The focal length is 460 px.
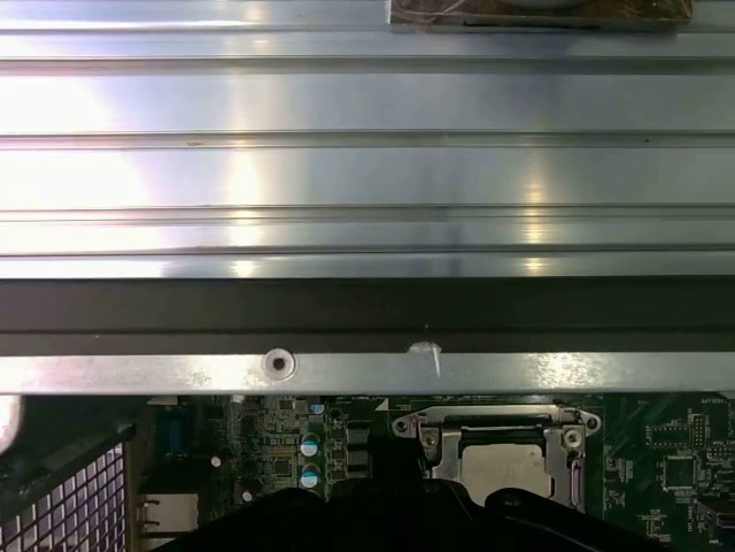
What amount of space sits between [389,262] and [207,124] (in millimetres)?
124

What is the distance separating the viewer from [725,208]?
25.8 centimetres

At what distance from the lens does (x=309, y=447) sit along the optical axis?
21.6 centimetres

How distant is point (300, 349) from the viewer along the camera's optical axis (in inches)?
2.86

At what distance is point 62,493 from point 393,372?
0.14 metres

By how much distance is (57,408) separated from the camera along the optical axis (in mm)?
103

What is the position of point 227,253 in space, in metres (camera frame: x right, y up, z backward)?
(-0.076, 0.015, -0.248)

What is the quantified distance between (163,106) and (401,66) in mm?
130

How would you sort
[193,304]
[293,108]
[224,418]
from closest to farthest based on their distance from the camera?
1. [193,304]
2. [224,418]
3. [293,108]

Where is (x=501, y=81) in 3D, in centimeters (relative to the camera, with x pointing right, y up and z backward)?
(7.4, 11.0, -24.8)

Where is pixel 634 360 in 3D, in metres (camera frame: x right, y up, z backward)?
(0.044, -0.013, -0.074)

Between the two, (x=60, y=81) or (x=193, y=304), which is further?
(x=60, y=81)

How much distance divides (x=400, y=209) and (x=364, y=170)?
0.095 ft

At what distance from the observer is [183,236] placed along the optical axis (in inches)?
9.66

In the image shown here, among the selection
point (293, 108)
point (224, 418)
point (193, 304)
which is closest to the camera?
point (193, 304)

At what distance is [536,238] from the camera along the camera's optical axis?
0.833 feet

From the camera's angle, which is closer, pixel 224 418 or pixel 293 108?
pixel 224 418

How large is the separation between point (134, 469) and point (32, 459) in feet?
0.34

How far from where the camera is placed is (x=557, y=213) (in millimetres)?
254

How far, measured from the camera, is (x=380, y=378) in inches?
2.88

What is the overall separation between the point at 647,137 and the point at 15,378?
29.5cm

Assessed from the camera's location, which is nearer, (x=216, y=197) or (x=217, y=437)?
(x=217, y=437)

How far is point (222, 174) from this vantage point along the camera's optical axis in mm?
245
